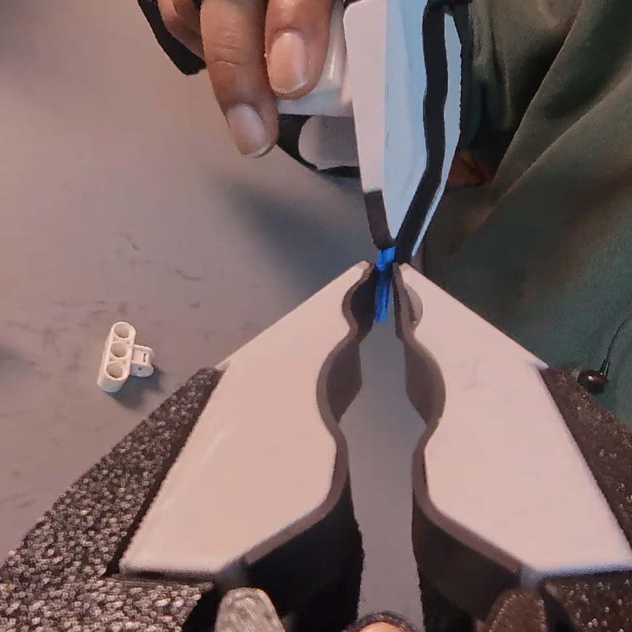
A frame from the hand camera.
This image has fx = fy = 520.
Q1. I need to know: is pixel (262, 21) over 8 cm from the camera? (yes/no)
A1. yes

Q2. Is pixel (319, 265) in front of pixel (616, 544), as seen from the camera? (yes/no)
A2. no

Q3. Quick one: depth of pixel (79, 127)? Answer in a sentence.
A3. The picture puts pixel (79, 127) at a depth of 25.1 cm.

